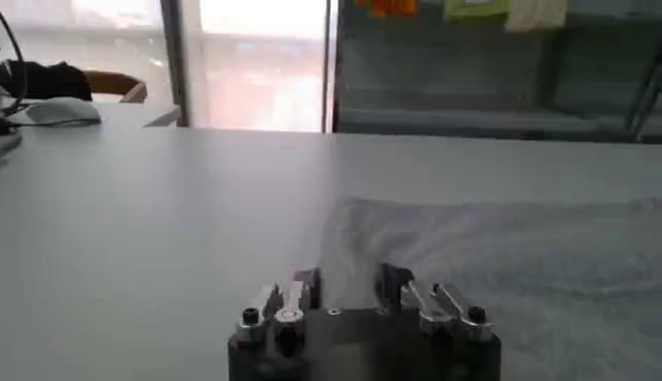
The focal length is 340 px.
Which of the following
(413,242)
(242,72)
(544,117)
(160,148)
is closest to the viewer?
(413,242)

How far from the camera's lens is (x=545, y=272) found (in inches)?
9.89

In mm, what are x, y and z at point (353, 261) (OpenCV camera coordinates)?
(15, 46, 236)

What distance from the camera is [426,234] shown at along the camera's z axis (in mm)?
296

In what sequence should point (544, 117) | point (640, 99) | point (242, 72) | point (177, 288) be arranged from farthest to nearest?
point (242, 72) > point (544, 117) > point (640, 99) > point (177, 288)

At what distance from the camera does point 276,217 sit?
31.2 cm

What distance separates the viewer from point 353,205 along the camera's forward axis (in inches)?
13.48

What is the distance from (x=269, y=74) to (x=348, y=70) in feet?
1.374

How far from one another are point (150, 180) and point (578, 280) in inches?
16.04

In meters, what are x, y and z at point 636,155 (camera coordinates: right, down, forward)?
(0.512, -0.065, 0.569)

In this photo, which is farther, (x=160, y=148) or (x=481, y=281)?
(x=160, y=148)

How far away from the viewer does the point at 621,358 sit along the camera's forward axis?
0.610 ft

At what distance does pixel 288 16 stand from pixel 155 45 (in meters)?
0.633

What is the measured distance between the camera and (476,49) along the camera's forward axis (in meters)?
1.405

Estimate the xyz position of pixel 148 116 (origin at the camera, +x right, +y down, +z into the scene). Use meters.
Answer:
(-0.345, -0.147, 0.637)

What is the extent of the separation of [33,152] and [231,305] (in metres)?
0.412

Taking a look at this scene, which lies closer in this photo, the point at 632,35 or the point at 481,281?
the point at 481,281

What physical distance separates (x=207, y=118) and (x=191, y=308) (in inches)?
64.90

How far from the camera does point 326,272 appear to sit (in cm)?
22.4

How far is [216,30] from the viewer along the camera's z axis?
1541mm

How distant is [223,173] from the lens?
403 mm

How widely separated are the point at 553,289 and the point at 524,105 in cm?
137.0
